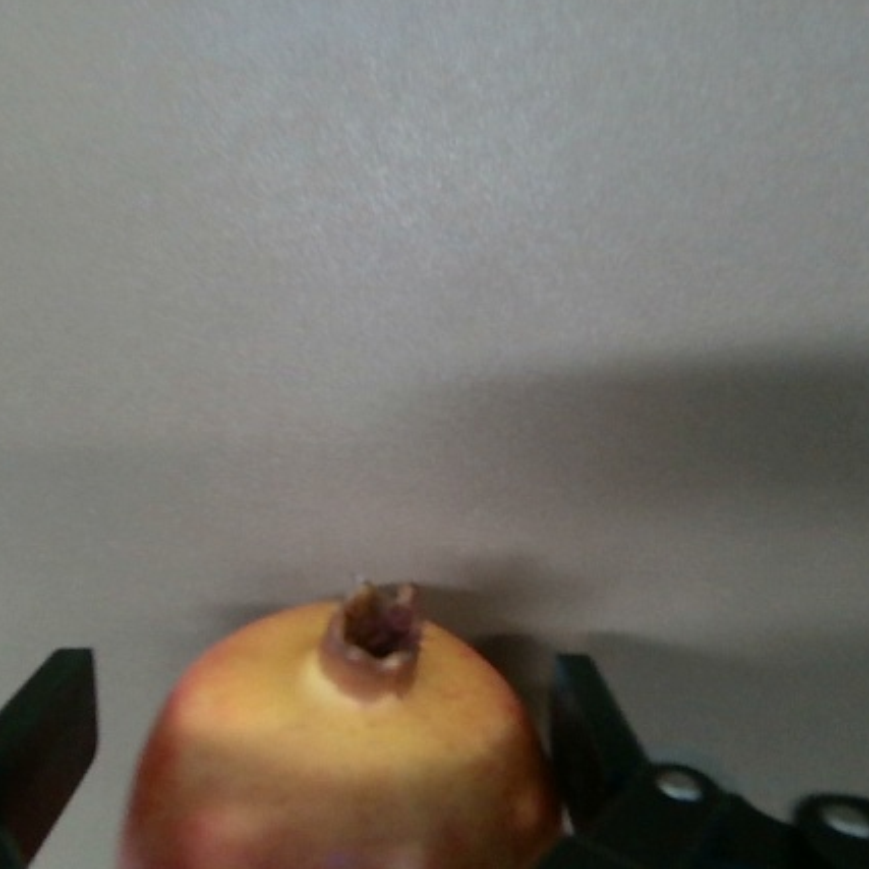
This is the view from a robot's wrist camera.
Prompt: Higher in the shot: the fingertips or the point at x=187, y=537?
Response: In the shot, the point at x=187, y=537 appears higher than the fingertips.

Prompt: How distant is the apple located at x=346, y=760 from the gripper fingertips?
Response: I estimate 0.046 m.

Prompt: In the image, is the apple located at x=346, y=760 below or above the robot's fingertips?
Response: The apple located at x=346, y=760 appears below the robot's fingertips in the image.

